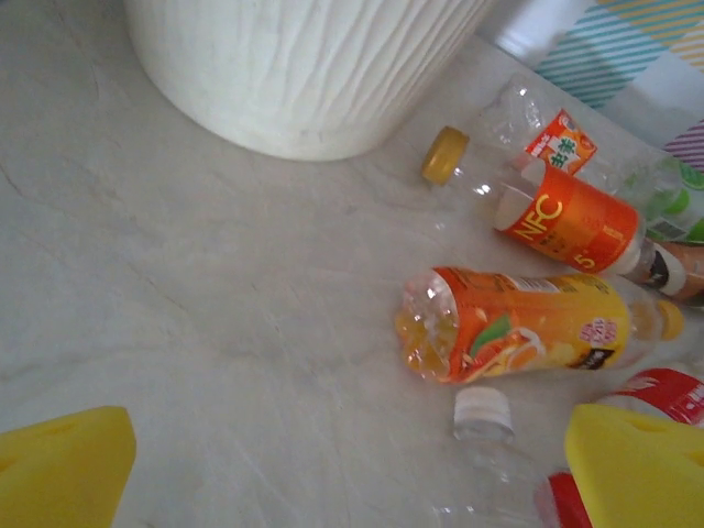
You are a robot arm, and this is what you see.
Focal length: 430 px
Prompt: With image x growing to the right, if the target is the orange NFC bottle @ [572, 220] and the gripper is at the yellow cap @ [444, 154], is the error (target x minus gripper x) positive or negative?
Response: positive

Prompt: For a vector drawn from the yellow cap @ [444, 154] to the orange NFC bottle @ [572, 220] in image coordinates, does its horizontal component point right or left?
Response: right

Prompt: If your eyes travel up the frame, which of the white cap @ [484, 413] or the orange NFC bottle @ [572, 220] is the final one they meet?
Response: the orange NFC bottle

